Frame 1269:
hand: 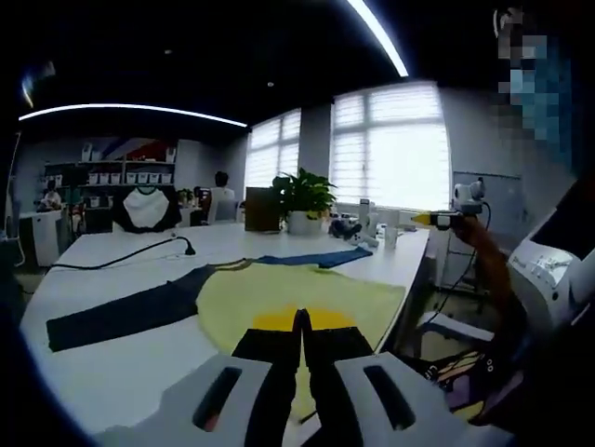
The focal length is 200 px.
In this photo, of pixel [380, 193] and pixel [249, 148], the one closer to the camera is pixel [380, 193].
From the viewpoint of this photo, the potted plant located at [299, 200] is 3.5 feet away.
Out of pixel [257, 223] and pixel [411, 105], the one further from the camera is pixel [411, 105].
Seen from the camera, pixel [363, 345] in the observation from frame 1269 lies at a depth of 0.2 feet.
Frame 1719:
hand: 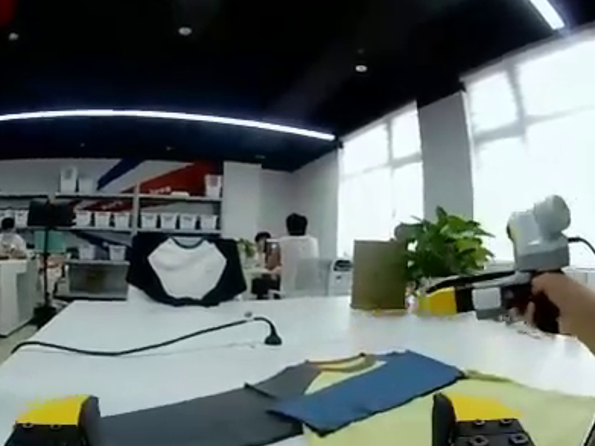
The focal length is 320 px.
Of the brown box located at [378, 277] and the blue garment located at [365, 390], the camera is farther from the brown box.
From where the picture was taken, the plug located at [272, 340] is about 2.1 feet away.
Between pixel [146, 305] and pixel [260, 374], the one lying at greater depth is pixel [146, 305].
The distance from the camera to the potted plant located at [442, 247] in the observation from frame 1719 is 3.3 feet.
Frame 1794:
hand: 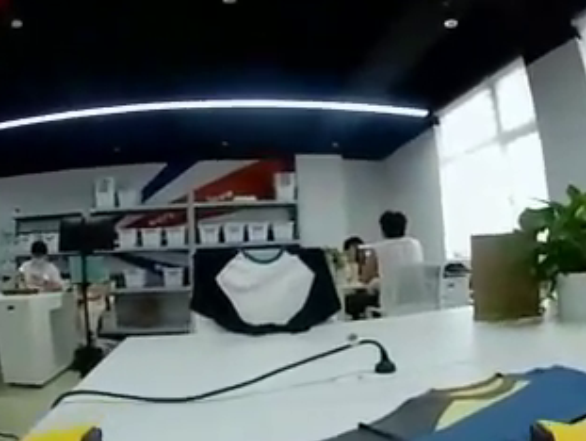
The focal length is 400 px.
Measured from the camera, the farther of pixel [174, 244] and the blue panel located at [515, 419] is pixel [174, 244].
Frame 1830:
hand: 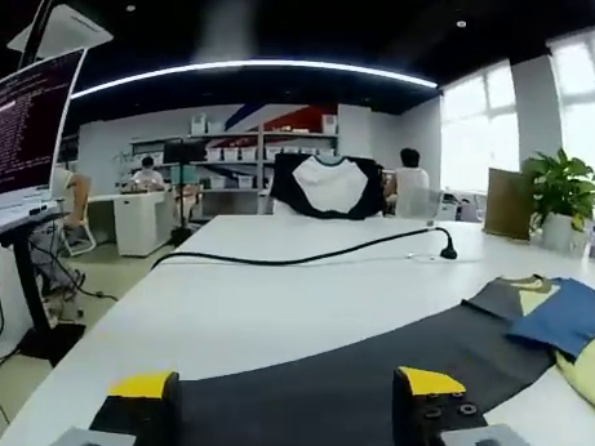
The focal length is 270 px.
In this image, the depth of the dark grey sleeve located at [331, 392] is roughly 0.5 feet.
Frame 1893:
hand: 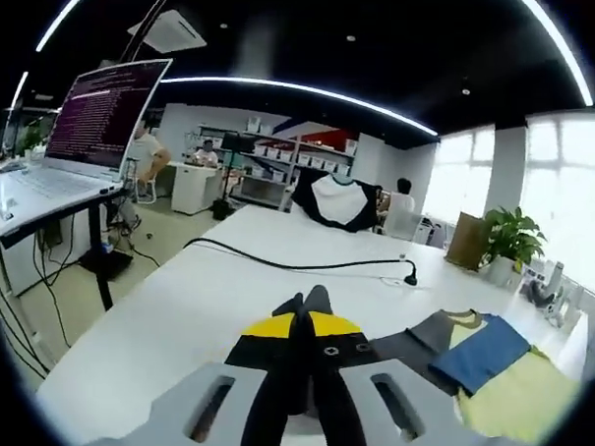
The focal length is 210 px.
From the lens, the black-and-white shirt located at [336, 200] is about 3.5 feet away.
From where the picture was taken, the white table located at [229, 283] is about 1.0 feet away.
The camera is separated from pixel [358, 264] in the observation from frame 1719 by 3.8 feet.
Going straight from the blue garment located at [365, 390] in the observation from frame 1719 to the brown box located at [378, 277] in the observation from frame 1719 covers 2.5 feet.
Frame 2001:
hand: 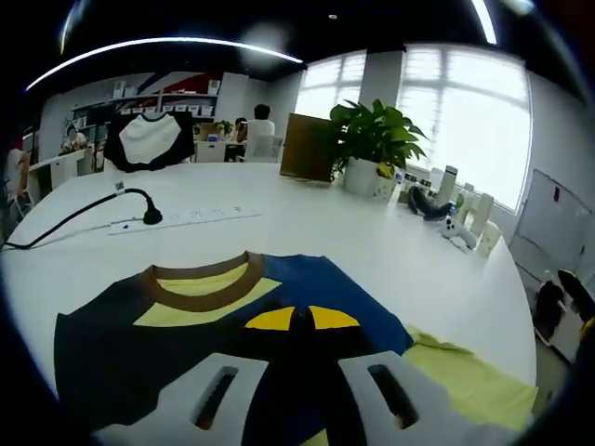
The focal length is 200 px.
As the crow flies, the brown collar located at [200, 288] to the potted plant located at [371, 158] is 2.1 feet.
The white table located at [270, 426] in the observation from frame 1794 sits 1.4 feet from the camera.
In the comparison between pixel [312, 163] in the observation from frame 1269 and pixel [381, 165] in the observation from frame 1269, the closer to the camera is pixel [381, 165] in the observation from frame 1269.
